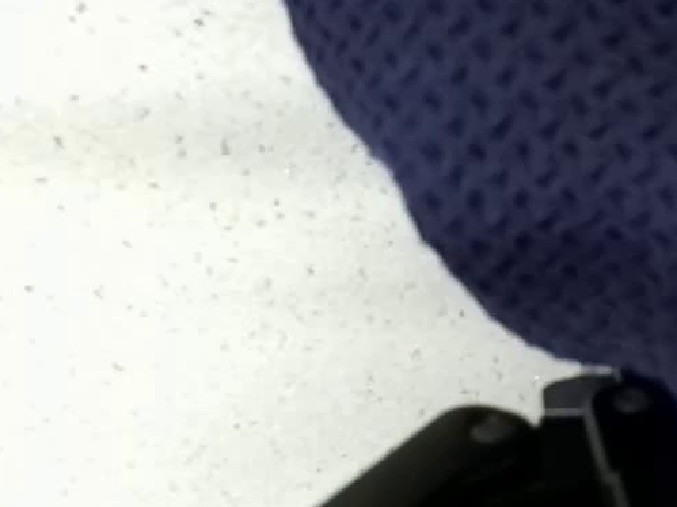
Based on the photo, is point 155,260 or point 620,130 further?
point 155,260

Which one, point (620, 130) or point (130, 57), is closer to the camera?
point (620, 130)

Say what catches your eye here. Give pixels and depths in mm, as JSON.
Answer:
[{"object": "navy cloth", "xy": [609, 72], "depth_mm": 116}]

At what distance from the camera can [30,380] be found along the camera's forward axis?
1.158ft

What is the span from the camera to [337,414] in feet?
1.122

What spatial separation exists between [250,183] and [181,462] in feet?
0.380

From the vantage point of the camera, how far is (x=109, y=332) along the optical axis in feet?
1.108

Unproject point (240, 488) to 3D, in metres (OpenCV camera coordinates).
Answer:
(-0.034, 0.084, 0.365)

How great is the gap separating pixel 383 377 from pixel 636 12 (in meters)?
0.227

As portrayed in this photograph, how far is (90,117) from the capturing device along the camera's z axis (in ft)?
0.982

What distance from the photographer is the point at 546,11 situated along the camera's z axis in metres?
0.119

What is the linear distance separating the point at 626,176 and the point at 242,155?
0.194m

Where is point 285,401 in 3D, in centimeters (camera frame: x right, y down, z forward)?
(-1.7, 5.0, 34.3)

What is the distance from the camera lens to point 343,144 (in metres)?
0.291

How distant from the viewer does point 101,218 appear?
1.037 ft

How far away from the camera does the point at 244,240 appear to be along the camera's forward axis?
31.3 cm

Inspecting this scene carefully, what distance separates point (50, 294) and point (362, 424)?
0.355 ft

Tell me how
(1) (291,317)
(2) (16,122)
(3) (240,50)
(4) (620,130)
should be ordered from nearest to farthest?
(4) (620,130) → (3) (240,50) → (2) (16,122) → (1) (291,317)
